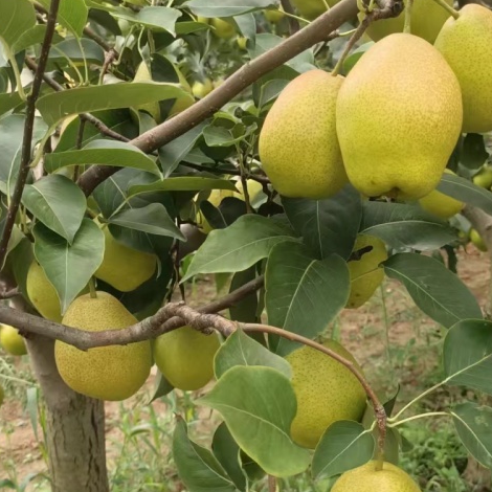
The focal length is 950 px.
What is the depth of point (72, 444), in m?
1.23
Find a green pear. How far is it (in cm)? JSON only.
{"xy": [397, 117], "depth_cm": 56.0}
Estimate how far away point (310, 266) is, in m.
0.69
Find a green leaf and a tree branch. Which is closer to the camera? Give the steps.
Green leaf: pixel (105, 97), depth ≈ 62.3 cm
Tree branch: pixel (38, 80), depth ≈ 56.3 cm
Compare the depths: 56.3 < 62.3
Closer: tree branch
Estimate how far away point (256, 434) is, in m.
0.53
